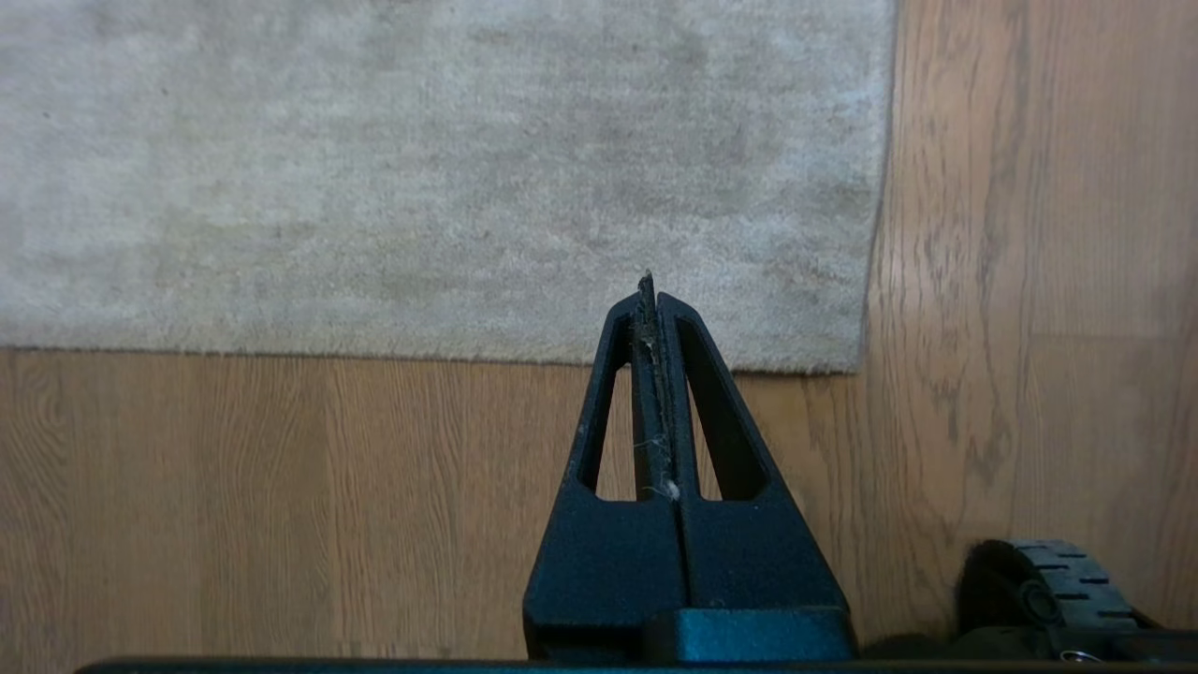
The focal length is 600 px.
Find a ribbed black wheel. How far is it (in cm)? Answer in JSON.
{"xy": [1025, 595], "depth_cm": 39.0}
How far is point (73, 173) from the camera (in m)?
0.54
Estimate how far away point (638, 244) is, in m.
0.53
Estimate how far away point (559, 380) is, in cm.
55.3
